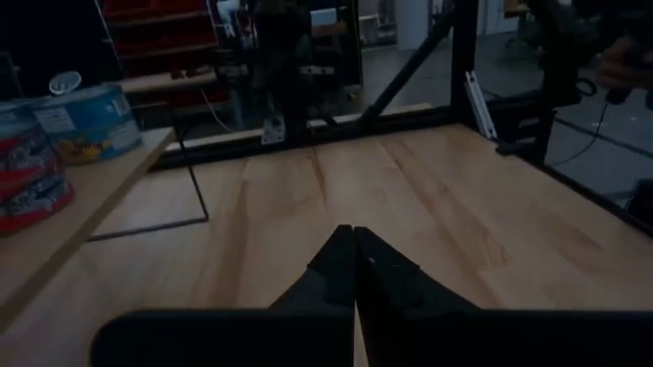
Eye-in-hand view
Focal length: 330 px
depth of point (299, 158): 65.8 centimeters
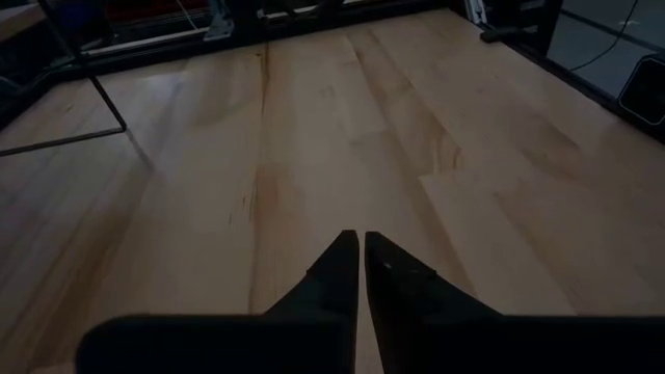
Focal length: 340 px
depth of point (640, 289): 18.7 centimeters
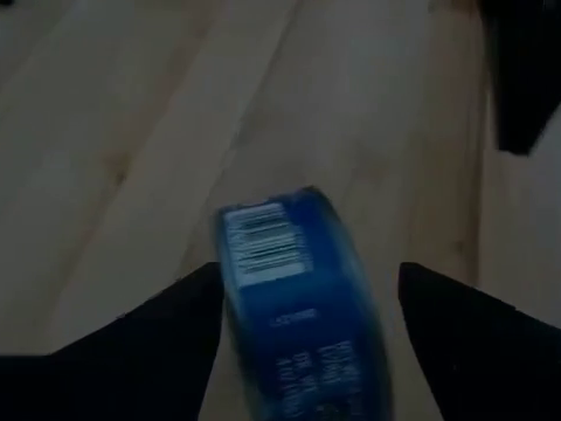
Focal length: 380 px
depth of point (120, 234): 17.8 centimeters
